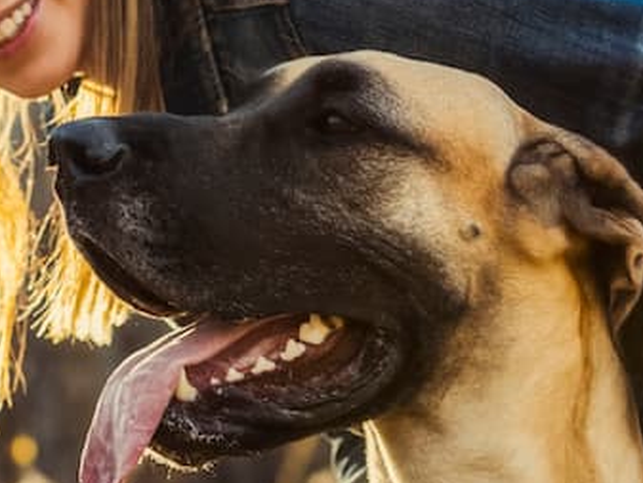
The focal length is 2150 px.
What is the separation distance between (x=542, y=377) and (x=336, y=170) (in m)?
0.33

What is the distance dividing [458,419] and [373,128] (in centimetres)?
34

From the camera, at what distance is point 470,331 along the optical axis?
2.43 m

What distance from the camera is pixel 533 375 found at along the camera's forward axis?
2.43m

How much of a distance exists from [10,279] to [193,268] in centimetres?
106

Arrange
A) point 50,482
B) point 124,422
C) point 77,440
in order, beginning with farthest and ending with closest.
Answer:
point 77,440, point 50,482, point 124,422

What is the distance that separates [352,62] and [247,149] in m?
0.16

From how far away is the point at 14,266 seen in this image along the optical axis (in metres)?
3.31

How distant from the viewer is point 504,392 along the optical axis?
7.99 ft

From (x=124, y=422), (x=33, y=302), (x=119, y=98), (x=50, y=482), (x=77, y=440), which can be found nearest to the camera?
(x=124, y=422)

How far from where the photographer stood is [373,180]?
7.95 feet

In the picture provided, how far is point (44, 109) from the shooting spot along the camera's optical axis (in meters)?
3.58

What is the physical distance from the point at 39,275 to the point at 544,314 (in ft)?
3.99

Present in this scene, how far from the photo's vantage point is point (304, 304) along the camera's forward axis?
7.74 ft

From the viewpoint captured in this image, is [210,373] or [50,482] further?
[50,482]

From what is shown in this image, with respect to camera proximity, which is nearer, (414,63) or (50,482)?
(414,63)

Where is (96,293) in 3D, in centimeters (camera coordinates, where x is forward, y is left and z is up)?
(311, 33, -7)

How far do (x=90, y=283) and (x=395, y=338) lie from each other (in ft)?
2.64

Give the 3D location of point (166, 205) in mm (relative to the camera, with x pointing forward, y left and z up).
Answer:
(2309, 167, 39)

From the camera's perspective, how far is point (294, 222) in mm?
2370

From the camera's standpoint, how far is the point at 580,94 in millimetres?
2520

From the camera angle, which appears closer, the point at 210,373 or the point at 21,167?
the point at 210,373

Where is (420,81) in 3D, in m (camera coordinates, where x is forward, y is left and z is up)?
(2.43, -0.11, 0.18)
